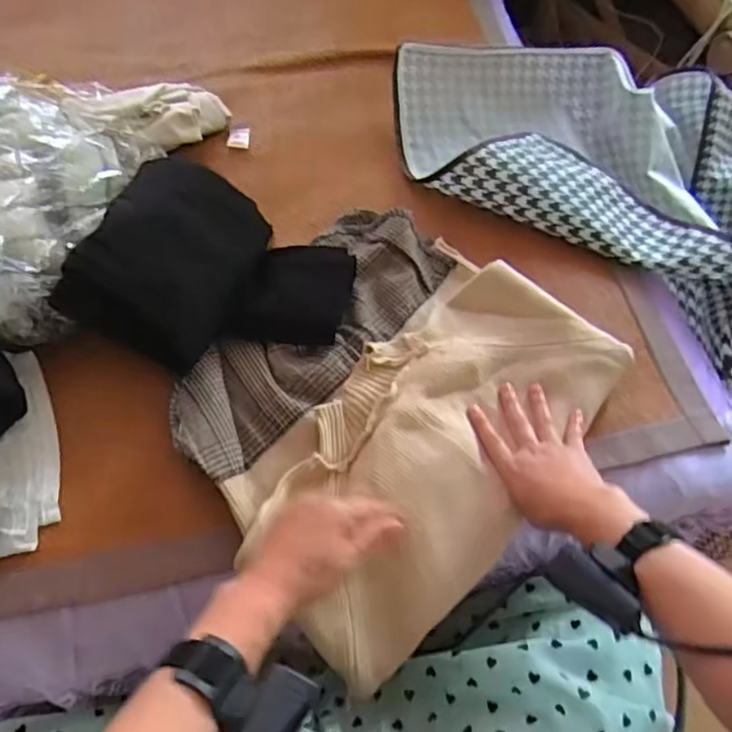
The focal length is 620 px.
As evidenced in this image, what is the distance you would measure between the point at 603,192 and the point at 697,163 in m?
0.327

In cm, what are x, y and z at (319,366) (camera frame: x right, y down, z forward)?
(-4.8, 0.0, 64.8)

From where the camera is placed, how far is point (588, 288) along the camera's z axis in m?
0.739

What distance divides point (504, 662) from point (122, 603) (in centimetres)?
35.8

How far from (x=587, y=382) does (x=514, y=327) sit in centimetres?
9.5

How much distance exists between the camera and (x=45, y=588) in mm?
578

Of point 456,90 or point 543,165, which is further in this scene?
point 456,90

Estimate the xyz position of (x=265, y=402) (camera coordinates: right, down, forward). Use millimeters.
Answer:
(-103, 37, 635)

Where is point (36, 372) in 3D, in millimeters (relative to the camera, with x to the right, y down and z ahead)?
(-345, 7, 651)

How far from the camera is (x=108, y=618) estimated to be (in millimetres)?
584

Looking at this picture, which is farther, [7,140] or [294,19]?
[294,19]

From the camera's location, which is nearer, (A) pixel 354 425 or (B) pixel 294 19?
(A) pixel 354 425

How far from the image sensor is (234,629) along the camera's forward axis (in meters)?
0.421

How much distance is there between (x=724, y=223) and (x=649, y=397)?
479 mm

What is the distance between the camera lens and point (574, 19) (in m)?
1.503

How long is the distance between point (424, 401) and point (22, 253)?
0.423 meters

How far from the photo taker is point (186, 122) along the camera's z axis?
769 mm

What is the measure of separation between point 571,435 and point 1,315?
1.867 feet

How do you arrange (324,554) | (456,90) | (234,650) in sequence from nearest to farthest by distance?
(234,650) → (324,554) → (456,90)

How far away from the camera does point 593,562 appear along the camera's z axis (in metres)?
0.459

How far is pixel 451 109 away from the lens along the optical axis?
0.840m

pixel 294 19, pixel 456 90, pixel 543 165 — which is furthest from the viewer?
pixel 294 19

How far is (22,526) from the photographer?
582 mm
